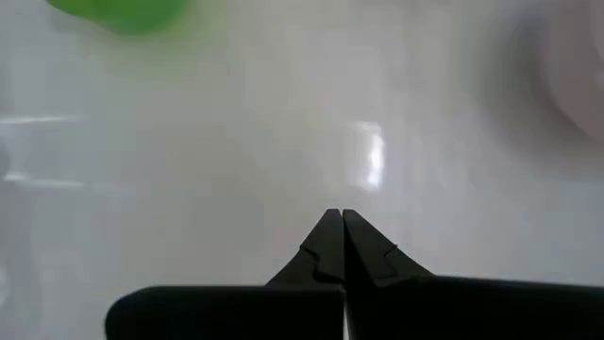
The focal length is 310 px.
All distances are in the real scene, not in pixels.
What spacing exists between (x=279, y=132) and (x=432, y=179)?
0.474 ft

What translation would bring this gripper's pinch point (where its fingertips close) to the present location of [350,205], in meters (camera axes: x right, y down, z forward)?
(0.033, 0.012, 0.163)

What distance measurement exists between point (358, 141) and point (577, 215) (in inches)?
8.52

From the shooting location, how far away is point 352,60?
27.9 centimetres

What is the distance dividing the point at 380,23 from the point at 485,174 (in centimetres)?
16.9

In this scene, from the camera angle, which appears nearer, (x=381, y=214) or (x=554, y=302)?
(x=554, y=302)

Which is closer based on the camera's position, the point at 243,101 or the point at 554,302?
the point at 554,302

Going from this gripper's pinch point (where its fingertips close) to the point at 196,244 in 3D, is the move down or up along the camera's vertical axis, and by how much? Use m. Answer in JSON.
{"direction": "down", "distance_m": 0.044}

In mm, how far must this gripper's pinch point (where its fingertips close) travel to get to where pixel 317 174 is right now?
163

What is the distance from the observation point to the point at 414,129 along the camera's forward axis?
0.279m

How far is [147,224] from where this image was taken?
0.261m

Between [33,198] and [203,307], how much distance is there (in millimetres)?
310

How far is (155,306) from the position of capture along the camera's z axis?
0.115ft

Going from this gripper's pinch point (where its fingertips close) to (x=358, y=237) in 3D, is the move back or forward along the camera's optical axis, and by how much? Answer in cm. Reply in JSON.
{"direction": "back", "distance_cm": 2.8}

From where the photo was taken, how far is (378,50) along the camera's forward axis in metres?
0.281

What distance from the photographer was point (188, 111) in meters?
0.268

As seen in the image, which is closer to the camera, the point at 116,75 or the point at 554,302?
the point at 554,302

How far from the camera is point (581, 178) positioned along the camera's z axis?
28.4 centimetres

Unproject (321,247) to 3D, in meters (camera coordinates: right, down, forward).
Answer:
(0.005, 0.019, 0.075)

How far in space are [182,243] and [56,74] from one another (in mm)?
184

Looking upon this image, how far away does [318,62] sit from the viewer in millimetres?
277

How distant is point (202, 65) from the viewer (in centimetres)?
27.1

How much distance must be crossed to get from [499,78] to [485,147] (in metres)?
0.067

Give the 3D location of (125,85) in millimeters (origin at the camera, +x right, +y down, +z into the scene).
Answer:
(-154, -75, 267)

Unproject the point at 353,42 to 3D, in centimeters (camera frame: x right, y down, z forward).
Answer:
(4.8, -11.7, 28.0)
